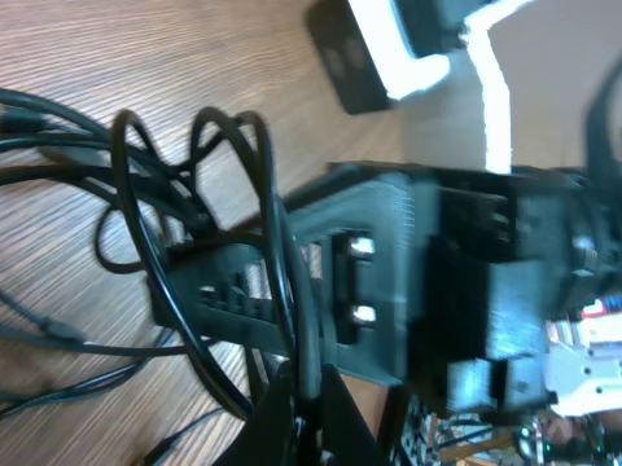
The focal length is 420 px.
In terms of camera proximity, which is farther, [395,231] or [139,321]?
[139,321]

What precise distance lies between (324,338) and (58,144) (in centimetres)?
15.1

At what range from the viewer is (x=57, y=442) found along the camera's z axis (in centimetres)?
18.1

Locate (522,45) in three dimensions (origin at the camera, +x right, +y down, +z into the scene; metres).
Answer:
(0.365, -0.323, 0.719)

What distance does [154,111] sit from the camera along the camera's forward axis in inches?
10.31

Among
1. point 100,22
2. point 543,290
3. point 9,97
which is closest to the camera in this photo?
point 543,290

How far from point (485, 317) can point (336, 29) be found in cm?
10.0

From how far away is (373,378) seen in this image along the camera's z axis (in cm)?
12.7

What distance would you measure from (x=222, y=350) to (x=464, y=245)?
20.0cm

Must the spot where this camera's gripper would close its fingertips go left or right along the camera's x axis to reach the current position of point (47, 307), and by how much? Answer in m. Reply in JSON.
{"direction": "left", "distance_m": 0.118}

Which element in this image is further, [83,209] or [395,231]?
[83,209]

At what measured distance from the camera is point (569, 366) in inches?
15.73

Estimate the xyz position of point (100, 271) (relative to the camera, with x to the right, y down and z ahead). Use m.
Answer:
(-0.107, 0.019, 0.213)

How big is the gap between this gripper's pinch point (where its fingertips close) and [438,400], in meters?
0.044

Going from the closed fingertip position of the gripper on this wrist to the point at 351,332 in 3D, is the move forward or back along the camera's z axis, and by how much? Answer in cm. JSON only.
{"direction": "forward", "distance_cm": 3.1}

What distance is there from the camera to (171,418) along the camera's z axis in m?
0.233

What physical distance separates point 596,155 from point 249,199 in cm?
23.3

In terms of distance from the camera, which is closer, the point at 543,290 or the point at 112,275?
the point at 543,290

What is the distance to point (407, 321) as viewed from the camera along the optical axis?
0.405ft

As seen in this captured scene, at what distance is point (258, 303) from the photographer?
128 millimetres

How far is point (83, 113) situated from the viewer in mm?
220

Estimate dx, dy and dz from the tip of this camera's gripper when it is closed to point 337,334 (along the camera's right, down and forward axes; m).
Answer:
(0.009, -0.003, 0.033)

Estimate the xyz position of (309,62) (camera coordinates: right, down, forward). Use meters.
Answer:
(-0.002, -0.185, 0.456)

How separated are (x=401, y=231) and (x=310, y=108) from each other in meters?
0.344

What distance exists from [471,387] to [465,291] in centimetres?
2.6

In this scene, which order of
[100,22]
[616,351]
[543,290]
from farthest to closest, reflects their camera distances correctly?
[616,351]
[100,22]
[543,290]

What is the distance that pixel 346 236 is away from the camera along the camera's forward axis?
123 mm
